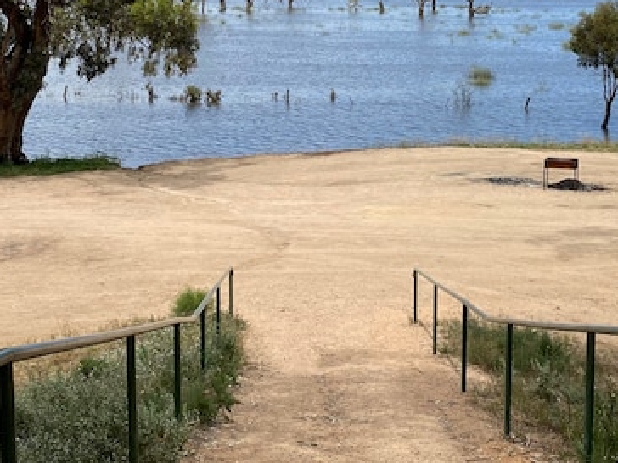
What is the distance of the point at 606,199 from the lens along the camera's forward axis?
79.6 feet

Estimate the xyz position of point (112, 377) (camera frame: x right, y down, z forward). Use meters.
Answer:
(-1.35, 1.00, 7.63)

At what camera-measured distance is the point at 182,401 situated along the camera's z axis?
7.79 metres

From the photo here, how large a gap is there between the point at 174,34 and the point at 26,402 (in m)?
20.6

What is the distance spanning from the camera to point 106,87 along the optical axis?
59.0 m

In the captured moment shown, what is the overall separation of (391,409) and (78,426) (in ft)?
11.3

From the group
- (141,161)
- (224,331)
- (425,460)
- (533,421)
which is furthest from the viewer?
(141,161)

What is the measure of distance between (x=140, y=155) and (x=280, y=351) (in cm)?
2642

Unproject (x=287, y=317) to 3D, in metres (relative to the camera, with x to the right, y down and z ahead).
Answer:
(-0.27, 1.11, 14.12)

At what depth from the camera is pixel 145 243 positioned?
65.5ft

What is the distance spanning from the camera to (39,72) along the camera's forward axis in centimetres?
3048

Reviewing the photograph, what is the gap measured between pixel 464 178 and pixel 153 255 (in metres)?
11.0

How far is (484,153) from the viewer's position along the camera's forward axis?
3191 cm

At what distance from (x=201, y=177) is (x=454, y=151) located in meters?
7.81

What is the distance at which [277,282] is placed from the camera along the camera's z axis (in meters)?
16.7

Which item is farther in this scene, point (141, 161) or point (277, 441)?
point (141, 161)

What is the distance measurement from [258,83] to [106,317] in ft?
153

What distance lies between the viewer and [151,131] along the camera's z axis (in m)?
43.2

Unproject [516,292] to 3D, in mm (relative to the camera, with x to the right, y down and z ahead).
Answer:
(3046, 894, 15856)

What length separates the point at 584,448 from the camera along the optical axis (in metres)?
5.84

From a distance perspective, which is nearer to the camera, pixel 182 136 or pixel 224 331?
pixel 224 331

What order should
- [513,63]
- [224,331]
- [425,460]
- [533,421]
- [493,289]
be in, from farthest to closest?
1. [513,63]
2. [493,289]
3. [224,331]
4. [533,421]
5. [425,460]

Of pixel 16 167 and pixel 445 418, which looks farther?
pixel 16 167
